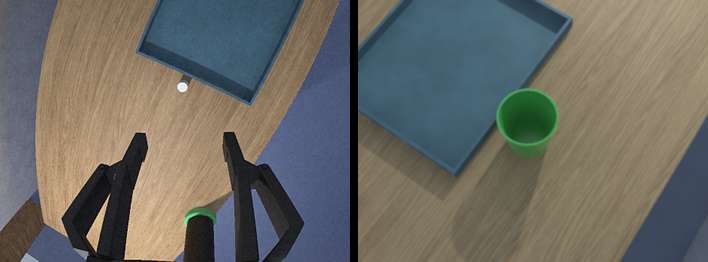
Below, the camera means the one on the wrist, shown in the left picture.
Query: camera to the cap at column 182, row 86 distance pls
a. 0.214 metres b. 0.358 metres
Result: b
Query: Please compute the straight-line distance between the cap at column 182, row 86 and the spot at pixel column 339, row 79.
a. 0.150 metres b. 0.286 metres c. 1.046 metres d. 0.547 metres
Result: c
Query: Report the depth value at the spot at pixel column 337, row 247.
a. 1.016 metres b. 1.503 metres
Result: b
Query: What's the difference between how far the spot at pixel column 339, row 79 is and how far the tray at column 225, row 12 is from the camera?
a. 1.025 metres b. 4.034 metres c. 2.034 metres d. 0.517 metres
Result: d
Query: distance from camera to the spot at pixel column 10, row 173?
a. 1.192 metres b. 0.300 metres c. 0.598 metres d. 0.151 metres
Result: c
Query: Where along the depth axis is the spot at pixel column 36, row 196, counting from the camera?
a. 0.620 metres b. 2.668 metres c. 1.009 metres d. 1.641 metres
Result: d
